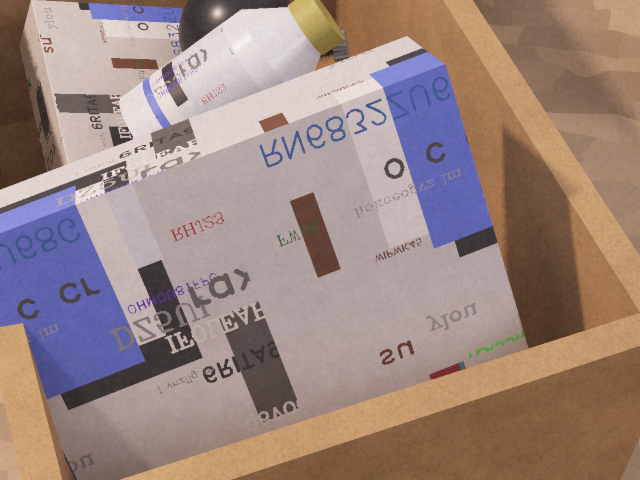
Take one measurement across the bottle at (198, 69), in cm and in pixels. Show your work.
True size ≈ 11.4 cm
Endpoints: (120, 99), (333, 19)
Apparent size = √((333 − 120)² + (99 − 19)²) = 228 px
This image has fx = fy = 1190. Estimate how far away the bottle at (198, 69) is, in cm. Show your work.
Distance from the camera = focal length × true size ÷ apparent size = 1190 × 11.4 ÷ 228 = 59.5 cm
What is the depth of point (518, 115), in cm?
54.0
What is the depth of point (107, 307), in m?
0.476
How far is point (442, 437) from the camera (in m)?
0.467
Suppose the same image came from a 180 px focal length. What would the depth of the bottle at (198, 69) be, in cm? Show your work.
Distance from the camera = focal length × true size ÷ apparent size = 180 × 11.4 ÷ 228 = 9.0 cm
